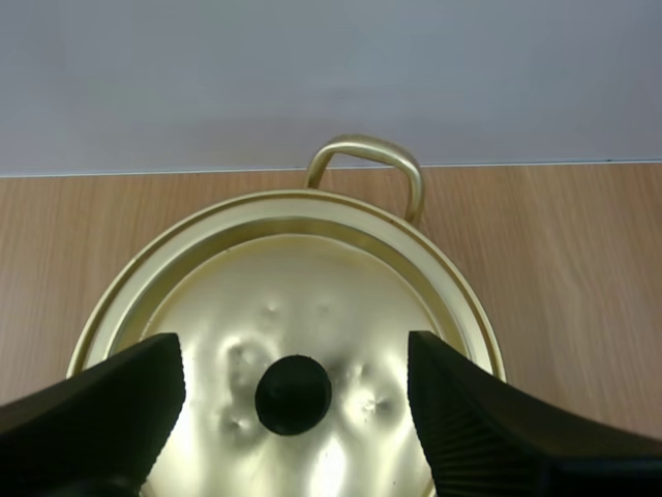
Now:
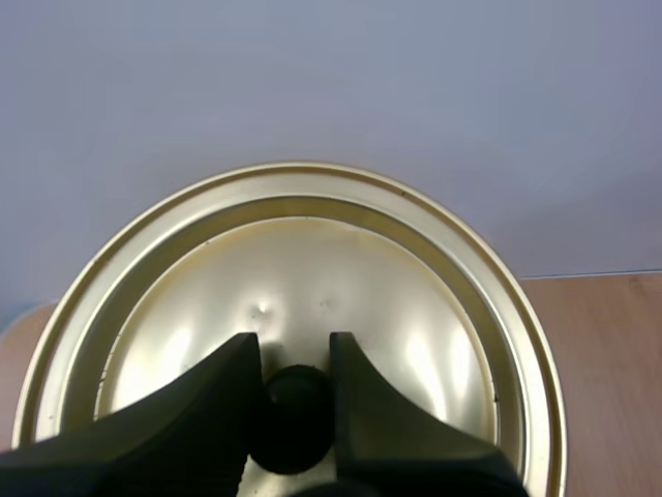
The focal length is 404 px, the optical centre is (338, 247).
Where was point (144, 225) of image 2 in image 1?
moved
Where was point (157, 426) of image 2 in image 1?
on the gripper
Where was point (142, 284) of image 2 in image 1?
moved
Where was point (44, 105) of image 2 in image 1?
out of view
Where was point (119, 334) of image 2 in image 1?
moved
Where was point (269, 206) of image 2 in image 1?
moved
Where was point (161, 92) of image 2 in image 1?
out of view
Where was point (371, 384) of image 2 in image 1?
on the gripper
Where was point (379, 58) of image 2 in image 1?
out of view
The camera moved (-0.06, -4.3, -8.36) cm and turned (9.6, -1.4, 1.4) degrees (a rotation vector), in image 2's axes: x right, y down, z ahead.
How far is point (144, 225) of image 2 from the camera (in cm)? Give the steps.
Same point in image 1: it moved, so can't triangulate
Depth by eye ≈ 14.7 cm
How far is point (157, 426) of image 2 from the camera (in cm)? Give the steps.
Same point in image 1: it moves with the camera, so can't triangulate
Depth by eye ≈ 6.8 cm
